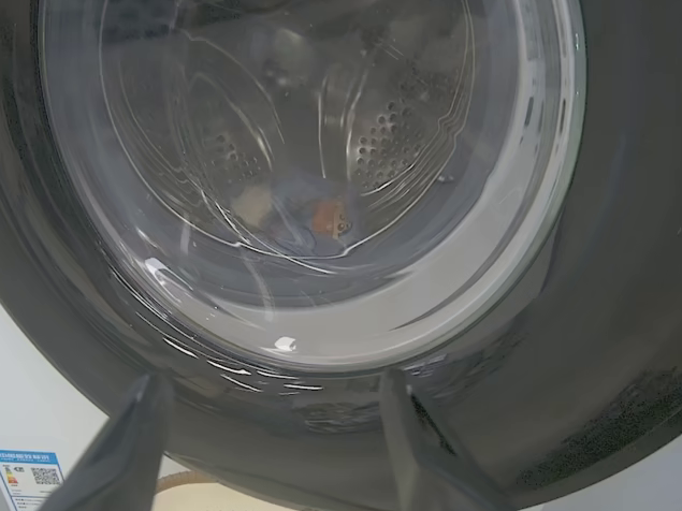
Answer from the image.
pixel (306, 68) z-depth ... 13.5 in
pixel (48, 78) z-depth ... 12.7 in
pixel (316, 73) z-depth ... 13.6 in
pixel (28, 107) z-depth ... 12.4 in
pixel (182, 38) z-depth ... 13.1 in
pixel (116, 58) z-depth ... 13.1 in
